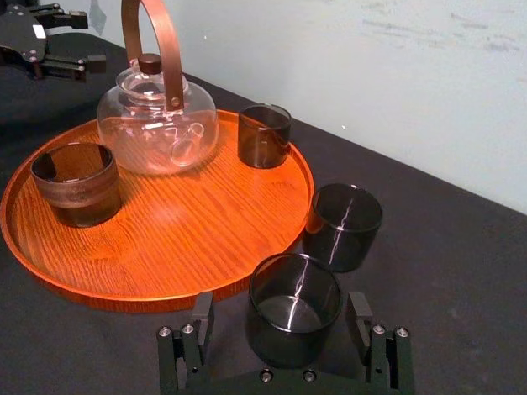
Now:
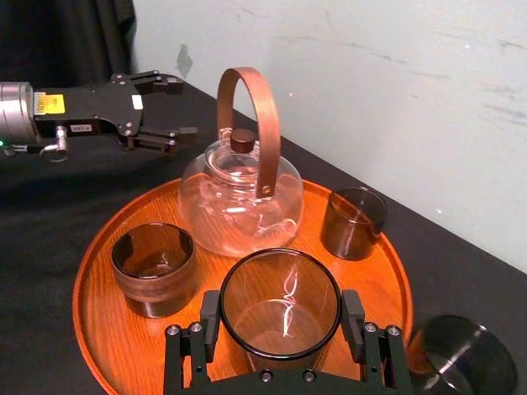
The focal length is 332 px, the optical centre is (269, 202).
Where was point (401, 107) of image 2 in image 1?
[300, 35]
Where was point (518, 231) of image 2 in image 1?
[402, 131]
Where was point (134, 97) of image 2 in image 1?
[35, 26]
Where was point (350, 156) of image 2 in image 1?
[265, 90]
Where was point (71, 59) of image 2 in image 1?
out of view
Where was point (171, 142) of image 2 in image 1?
[81, 68]
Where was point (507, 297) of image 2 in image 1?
[395, 183]
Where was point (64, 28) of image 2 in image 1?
out of view
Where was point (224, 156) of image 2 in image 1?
[135, 80]
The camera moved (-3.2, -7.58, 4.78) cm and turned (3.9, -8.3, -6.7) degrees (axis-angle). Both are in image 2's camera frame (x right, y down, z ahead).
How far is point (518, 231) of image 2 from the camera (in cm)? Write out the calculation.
Same point in image 1: (402, 131)
Lens distortion: small
Corrected for the turn = (402, 131) rotated by (-3.9, 8.3, 6.7) degrees = (466, 170)
Parallax in y = 170 - 231 = -61 px
Pixels from centre = 170 - 202 = -32 px
Depth = (focal length * move down - pixels from centre * move ahead) / parallax = (332 * (-7.58) - (-32) * 4.78) / (-61) = (-2516.56 - (-152.96)) / (-61) = -2363.6 / (-61) = 38.7 cm
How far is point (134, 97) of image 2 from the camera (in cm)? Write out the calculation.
Same point in image 1: (35, 26)
Lens distortion: small
Corrected for the turn = (35, 26) rotated by (-3.9, 8.3, 6.7) degrees = (125, 46)
Parallax in y = 46 - 97 = -51 px
Pixels from centre = 46 - 202 = -156 px
Depth = (focal length * move down - pixels from centre * move ahead) / parallax = (332 * (-7.58) - (-156) * 4.78) / (-51) = (-2516.56 - (-745.68)) / (-51) = -1770.88 / (-51) = 34.7 cm
